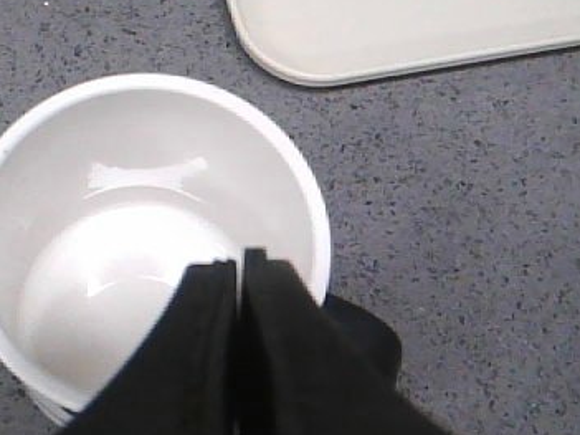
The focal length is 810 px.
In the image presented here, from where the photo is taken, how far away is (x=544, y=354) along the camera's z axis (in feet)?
1.010

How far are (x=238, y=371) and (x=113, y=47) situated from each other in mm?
240

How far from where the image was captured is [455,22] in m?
0.359

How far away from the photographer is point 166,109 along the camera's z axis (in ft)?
0.757

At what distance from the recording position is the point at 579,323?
1.035 feet

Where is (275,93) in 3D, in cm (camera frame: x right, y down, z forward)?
(-0.6, -5.1, 33.0)

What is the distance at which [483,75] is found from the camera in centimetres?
35.2

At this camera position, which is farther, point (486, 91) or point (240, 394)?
point (486, 91)

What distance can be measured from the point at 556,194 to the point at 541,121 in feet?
0.109

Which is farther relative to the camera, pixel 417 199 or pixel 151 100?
pixel 417 199

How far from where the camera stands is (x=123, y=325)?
0.279m

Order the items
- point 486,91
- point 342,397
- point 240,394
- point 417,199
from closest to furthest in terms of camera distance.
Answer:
point 342,397
point 240,394
point 417,199
point 486,91

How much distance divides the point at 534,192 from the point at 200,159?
0.501 ft

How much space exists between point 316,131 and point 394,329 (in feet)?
0.273

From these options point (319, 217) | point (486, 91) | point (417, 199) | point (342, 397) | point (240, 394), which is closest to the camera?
point (342, 397)

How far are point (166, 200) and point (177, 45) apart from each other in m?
0.092

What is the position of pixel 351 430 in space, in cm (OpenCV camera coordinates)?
(0.5, 1.9, 7.6)

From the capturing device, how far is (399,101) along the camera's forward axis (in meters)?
0.340

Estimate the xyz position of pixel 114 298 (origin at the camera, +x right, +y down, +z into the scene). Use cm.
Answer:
(-6.0, 2.8, 28.1)

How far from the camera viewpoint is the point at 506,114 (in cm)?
34.6

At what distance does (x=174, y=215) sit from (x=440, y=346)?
107mm

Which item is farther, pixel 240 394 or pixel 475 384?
pixel 475 384

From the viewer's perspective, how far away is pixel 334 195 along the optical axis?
1.041 ft
